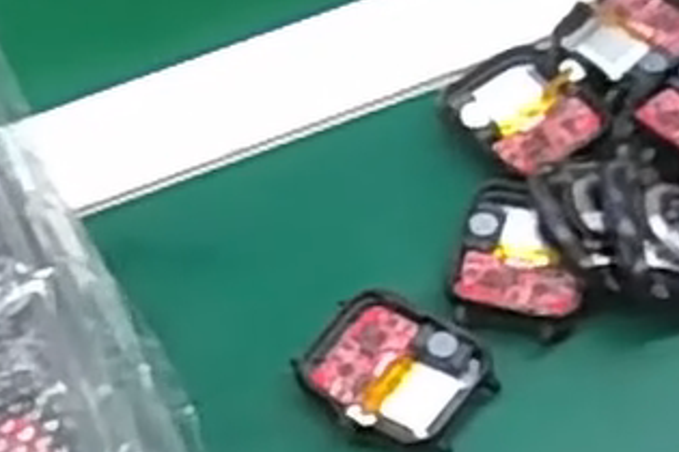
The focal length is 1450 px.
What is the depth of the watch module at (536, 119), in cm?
41.3
